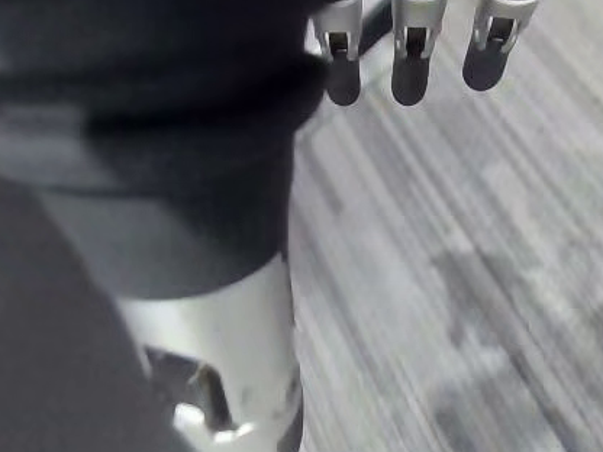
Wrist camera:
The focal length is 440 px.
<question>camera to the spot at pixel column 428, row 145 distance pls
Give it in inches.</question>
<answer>26.0 in</answer>
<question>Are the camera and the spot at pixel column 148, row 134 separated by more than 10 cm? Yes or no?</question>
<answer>no</answer>
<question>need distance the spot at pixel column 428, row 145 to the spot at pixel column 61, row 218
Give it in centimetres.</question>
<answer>63.5 cm</answer>
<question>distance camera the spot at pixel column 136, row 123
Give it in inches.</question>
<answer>2.9 in</answer>
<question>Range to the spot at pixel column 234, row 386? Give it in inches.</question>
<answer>2.8 in</answer>
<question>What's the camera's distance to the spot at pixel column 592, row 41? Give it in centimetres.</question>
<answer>55.9 cm</answer>
